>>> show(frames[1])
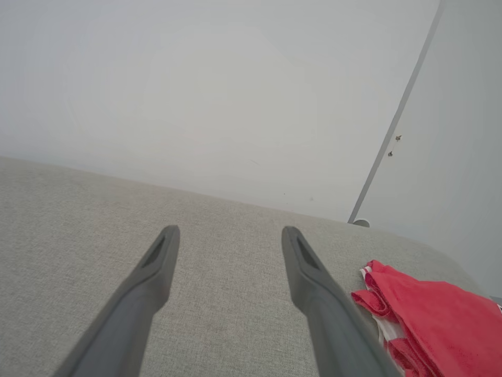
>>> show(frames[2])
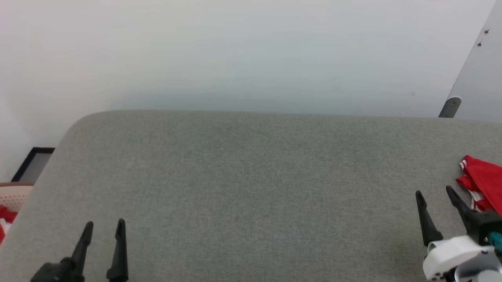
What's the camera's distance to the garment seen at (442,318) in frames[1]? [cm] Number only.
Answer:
24.4
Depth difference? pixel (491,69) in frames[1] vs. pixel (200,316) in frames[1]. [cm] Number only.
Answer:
28.1
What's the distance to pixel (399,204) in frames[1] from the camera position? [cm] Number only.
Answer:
66.8
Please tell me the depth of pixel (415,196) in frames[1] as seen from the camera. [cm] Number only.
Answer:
65.7
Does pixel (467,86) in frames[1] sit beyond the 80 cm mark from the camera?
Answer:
Nope.
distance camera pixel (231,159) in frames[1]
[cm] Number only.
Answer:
58.6
